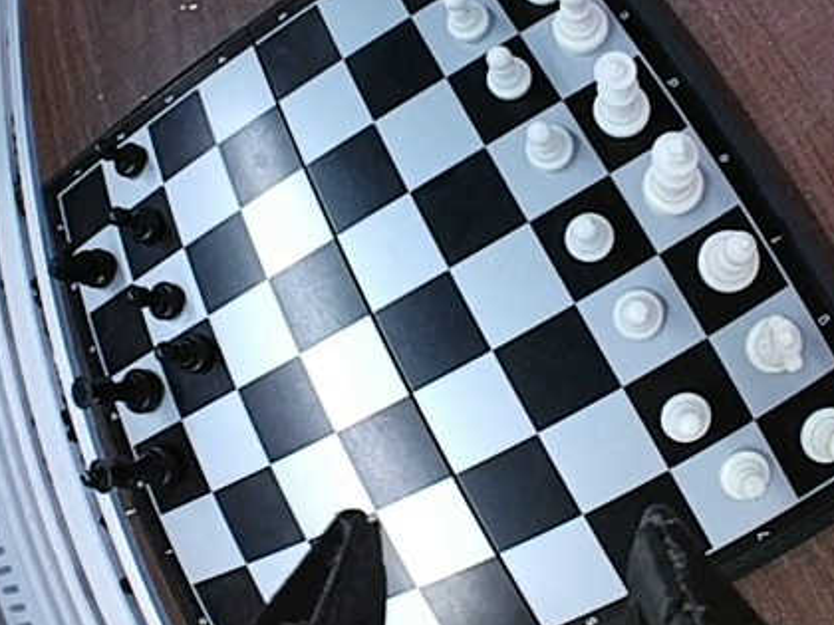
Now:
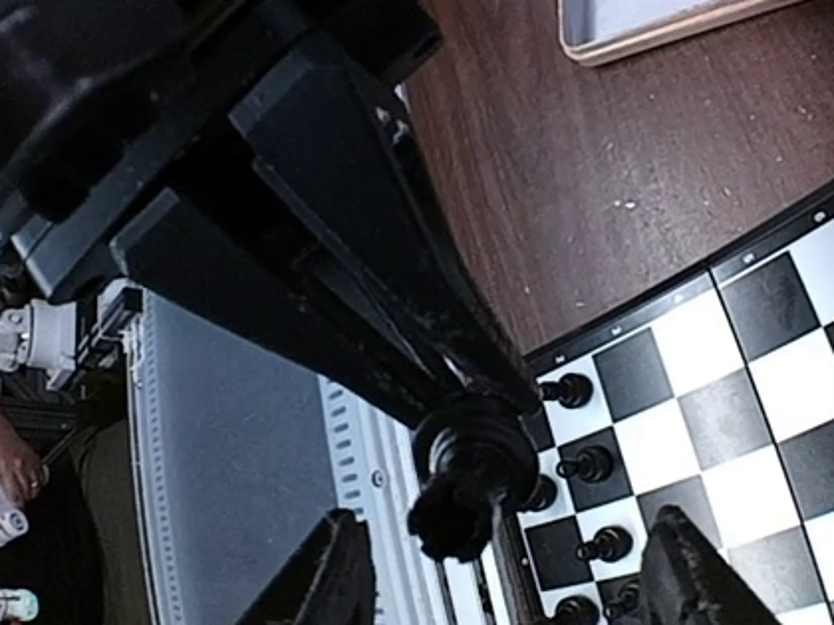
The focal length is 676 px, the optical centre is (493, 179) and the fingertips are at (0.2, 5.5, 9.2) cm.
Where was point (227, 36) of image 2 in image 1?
out of view
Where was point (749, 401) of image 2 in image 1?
[280, 134]
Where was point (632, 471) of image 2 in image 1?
[181, 224]
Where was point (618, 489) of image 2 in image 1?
[170, 246]
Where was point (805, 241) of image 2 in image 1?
out of view
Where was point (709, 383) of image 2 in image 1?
[246, 125]
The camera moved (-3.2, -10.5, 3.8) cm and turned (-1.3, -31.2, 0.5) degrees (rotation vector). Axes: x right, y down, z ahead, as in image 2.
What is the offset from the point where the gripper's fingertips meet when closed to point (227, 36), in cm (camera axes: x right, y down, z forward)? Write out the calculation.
Match in image 1: out of view, so can't triangulate
Depth ≈ 10.8 cm
Right of the camera ≈ -4.6 cm
Down from the camera ≈ -2.5 cm
From the fingertips = (right, down, depth) − fingertips = (-4.6, -2.5, 10.8) − (0.2, 5.5, 9.2) = (-4.8, -8.0, 1.6) cm
Is that point where the fingertips would close? no
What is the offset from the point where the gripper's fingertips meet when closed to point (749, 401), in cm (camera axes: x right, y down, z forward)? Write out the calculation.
Match in image 1: (280, 134)
Lens distortion: too large to triangulate
Depth ≈ 22.5 cm
Right of the camera ≈ 9.3 cm
Down from the camera ≈ 8.1 cm
From the fingertips = (right, down, depth) − fingertips = (9.3, 8.1, 22.5) − (0.2, 5.5, 9.2) = (9.1, 2.6, 13.3) cm
Is that point where the fingertips would close? no
